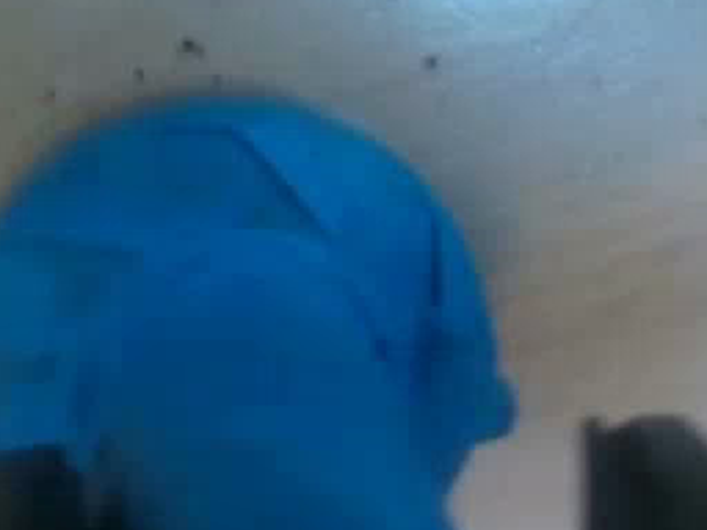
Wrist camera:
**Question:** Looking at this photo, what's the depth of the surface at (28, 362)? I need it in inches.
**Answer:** 5.6in

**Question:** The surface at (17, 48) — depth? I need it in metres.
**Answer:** 0.150m

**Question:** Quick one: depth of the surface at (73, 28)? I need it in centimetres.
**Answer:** 15.0cm

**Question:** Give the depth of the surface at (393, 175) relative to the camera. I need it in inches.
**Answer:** 6.1in

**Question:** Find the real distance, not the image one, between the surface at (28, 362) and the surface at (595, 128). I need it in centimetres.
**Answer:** 5.9cm

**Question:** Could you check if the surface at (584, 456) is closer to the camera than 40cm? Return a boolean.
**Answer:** true

